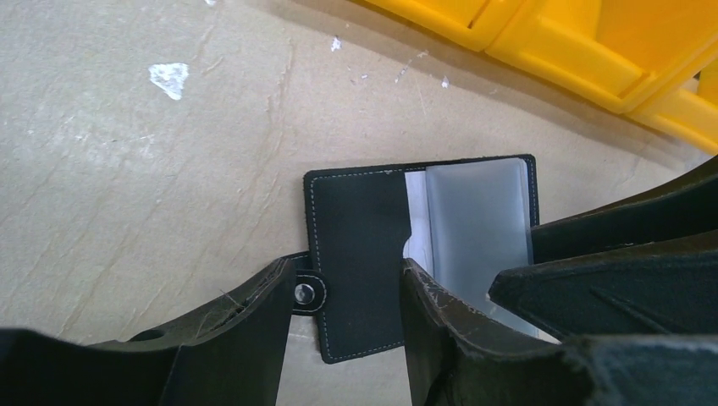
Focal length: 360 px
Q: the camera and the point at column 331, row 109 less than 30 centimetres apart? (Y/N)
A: Y
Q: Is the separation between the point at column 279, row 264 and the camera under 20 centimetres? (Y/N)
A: Y
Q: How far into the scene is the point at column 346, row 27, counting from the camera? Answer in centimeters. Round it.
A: 20 centimetres
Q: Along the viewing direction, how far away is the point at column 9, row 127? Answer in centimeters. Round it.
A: 15 centimetres
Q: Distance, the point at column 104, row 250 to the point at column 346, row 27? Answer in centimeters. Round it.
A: 16 centimetres
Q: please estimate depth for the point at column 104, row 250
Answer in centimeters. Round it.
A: 16 centimetres
